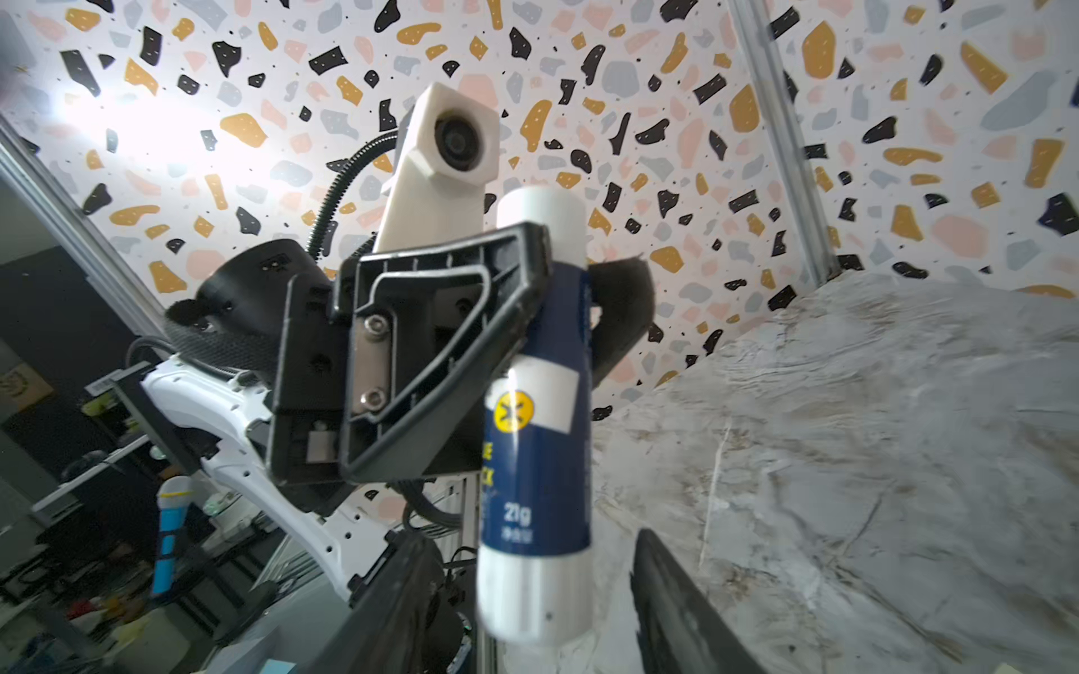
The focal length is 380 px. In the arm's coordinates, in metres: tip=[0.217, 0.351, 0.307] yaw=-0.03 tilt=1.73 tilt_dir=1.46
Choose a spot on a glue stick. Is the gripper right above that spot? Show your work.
Glue stick: at (534, 455)
Spot straight below the gripper: (526, 549)
Gap right in the image: about 0.015 m
Gap up in the image: about -0.008 m (measured in the arm's xy plane; from this camera angle, the point appears above the landing spot)
Image right, in the arm's axes = (cos(yaw), sin(yaw)) = (cos(-0.03), sin(-0.03)) = (1.000, -0.030)
Image up, in the arm's axes = (-sin(yaw), cos(yaw)) = (0.030, 1.000)
Move = gap right * image right + gap up * image up = 0.015 * (1.000, -0.030) + (-0.008) * (0.030, 1.000) = (0.015, -0.008) m
New position = tip + move = (0.217, 0.351) + (0.015, -0.008) = (0.232, 0.343) m
Length of the move = sqrt(0.015^2 + (-0.008)^2) = 0.017 m
Lined up (within 0.02 m)? 0.017 < 0.02, so yes
